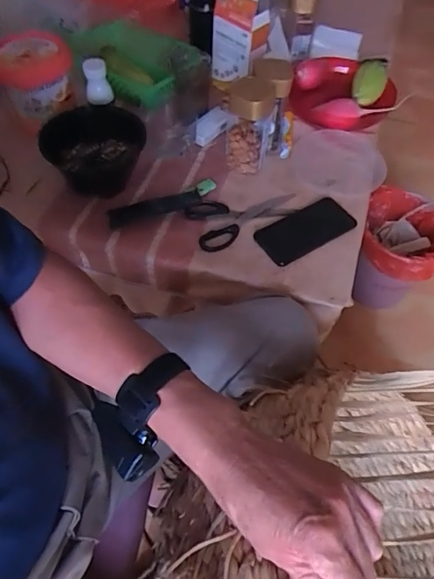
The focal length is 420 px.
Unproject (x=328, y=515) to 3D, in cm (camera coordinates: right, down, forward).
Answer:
(7.5, 15.3, 28.6)

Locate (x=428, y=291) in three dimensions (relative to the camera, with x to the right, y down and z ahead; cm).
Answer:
(59.0, 0.5, 118.1)

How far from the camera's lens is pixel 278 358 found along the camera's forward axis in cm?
52.2

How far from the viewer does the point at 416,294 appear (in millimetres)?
1168

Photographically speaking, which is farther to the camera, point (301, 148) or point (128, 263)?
point (301, 148)

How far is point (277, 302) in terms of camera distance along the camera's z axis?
56.4 centimetres

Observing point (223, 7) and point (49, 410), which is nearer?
point (49, 410)

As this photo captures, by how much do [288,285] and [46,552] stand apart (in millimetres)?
433

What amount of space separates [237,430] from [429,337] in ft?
2.972

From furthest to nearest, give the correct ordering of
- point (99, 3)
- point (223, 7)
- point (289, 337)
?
point (99, 3) > point (223, 7) > point (289, 337)

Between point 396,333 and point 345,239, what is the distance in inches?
19.76

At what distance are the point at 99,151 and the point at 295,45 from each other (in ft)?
1.740

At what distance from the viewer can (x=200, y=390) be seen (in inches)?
13.93

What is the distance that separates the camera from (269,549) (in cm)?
30.4

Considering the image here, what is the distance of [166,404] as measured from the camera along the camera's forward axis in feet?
1.107

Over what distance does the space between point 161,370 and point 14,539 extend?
17.6cm

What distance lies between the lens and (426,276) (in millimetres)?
947

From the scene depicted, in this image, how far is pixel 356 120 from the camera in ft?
2.610

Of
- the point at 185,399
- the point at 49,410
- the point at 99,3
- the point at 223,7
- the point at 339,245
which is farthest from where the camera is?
the point at 99,3

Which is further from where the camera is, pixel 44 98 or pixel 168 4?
pixel 168 4

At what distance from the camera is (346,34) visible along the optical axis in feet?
3.282

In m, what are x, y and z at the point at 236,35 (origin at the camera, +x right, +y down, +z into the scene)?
(0.036, -0.469, 0.782)

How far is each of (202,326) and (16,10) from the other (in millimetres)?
849
